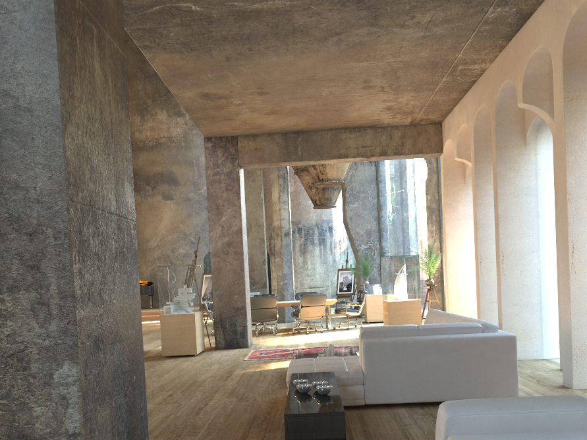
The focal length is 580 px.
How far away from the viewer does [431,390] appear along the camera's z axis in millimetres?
4986

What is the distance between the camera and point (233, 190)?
10659 millimetres

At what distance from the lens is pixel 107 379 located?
10.3 ft

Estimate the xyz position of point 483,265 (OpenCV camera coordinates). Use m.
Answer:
(2.78, 0.68, 8.53)

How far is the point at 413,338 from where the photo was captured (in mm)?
5054

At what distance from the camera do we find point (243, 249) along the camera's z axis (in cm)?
1055

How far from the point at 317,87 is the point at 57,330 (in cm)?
627

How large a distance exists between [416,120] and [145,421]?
7920 mm

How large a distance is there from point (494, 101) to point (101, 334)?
247 inches

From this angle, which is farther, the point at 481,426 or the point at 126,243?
the point at 126,243

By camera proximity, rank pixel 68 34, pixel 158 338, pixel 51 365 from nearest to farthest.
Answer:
pixel 51 365 < pixel 68 34 < pixel 158 338

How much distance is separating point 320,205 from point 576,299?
14460 millimetres

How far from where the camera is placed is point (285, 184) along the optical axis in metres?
17.0

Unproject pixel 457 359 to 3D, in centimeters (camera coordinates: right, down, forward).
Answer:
(145, 122, 501)

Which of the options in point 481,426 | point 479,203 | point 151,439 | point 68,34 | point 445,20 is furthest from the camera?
point 479,203

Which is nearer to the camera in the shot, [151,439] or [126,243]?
[126,243]

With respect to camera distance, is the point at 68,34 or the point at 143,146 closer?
the point at 68,34

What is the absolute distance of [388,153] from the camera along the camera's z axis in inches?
419

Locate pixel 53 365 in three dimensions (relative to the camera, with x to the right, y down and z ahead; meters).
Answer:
(-1.20, 0.72, 2.79)

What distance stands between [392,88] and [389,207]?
47.9 meters

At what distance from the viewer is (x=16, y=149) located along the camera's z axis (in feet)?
9.55

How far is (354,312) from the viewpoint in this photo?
1320 centimetres

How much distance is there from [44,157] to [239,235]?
770 centimetres
